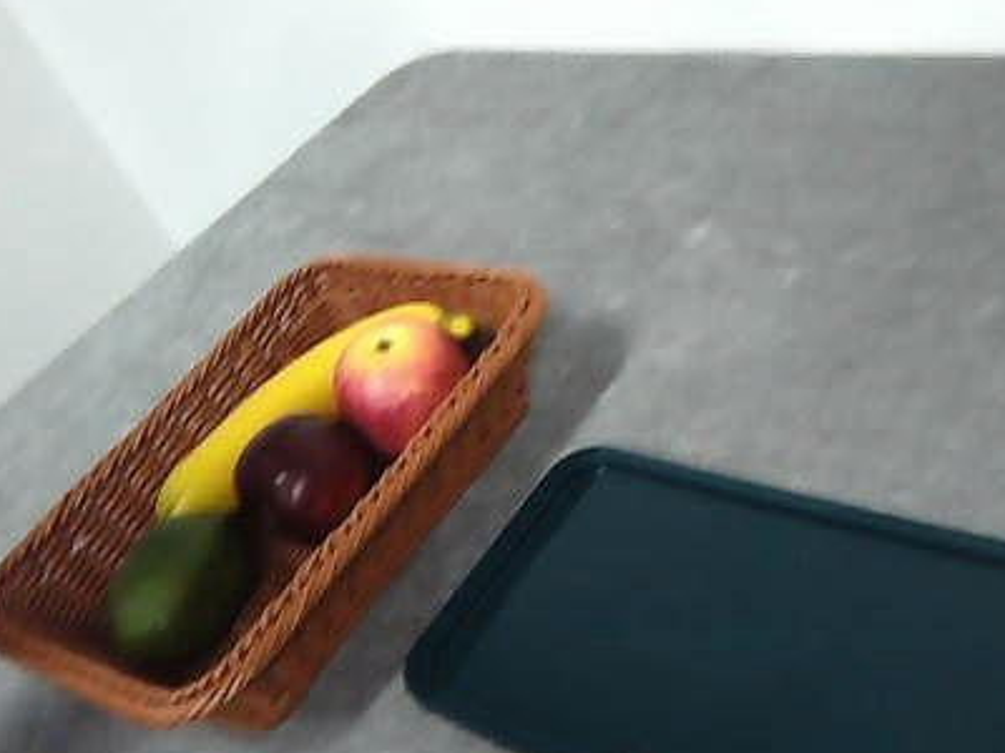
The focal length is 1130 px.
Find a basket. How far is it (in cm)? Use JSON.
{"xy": [41, 603], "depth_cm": 57.2}
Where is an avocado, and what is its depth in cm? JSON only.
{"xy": [184, 581], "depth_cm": 52.2}
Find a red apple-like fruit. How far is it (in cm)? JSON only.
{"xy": [398, 367], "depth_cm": 55.6}
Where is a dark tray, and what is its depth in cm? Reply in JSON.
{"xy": [855, 678], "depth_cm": 44.3}
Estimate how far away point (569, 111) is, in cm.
85.1
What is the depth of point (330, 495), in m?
0.54
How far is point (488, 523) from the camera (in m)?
0.57
